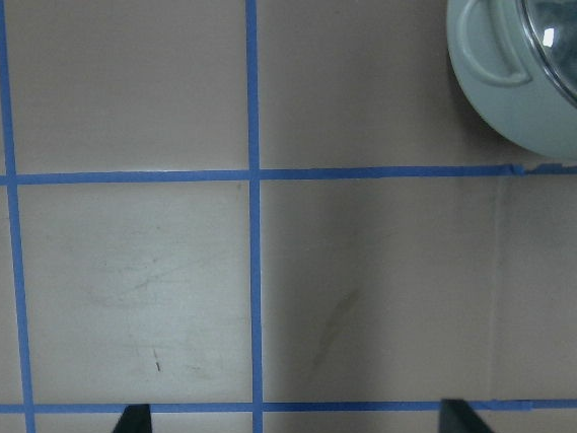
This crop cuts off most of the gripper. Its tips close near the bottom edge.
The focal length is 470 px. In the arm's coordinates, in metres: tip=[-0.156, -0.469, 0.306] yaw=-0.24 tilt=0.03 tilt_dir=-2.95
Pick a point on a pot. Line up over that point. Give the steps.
Pot: at (510, 96)
Where the gripper would land: (275, 266)
Gap right in the picture: about 0.175 m
Gap up in the picture: about 0.144 m
Picture right, in the arm's axes = (cos(yaw), sin(yaw)) = (cos(-0.24), sin(-0.24)) = (0.971, -0.238)
Picture up, in the arm's axes = (-sin(yaw), cos(yaw)) = (0.238, 0.971)
Move = gap right * picture right + gap up * picture up = 0.175 * (0.971, -0.238) + 0.144 * (0.238, 0.971) = (0.204, 0.098) m
Goal = tip + move = (-0.156, -0.469) + (0.204, 0.098) = (0.048, -0.371) m
Length of the move = sqrt(0.204^2 + 0.098^2) = 0.226 m
Already lined up (within 0.02 m)? 0.226 >= 0.02, so no
